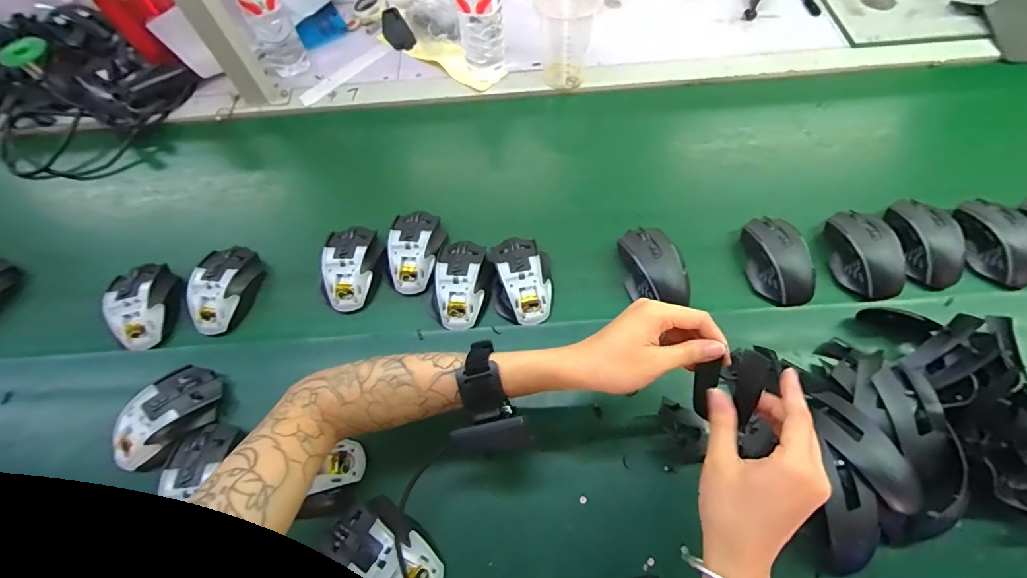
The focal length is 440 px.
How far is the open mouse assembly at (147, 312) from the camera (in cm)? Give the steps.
Edges: (142, 264), (142, 351)
Real span ≈ 11.0 cm
Apparent span = 351 − 264 = 87 px
Distance = focal length × real span / apparent span = 440 × 11.0 / 87 = 55.6 cm
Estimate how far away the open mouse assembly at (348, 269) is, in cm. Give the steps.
Edges: (359, 226), (336, 311)
Real span ≈ 11.4 cm
Apparent span = √((359 − 336)² + (311 − 226)²) = 88 px
Distance = focal length × real span / apparent span = 440 × 11.4 / 88 = 57.0 cm
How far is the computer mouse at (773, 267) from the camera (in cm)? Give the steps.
Edges: (777, 218), (777, 306)
Real span ≈ 10.7 cm
Apparent span = 306 − 218 = 88 px
Distance = focal length × real span / apparent span = 440 × 10.7 / 88 = 53.5 cm
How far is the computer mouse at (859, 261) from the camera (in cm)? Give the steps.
Edges: (864, 213), (864, 299)
Real span ≈ 10.5 cm
Apparent span = 299 − 213 = 86 px
Distance = focal length × real span / apparent span = 440 × 10.5 / 86 = 53.7 cm
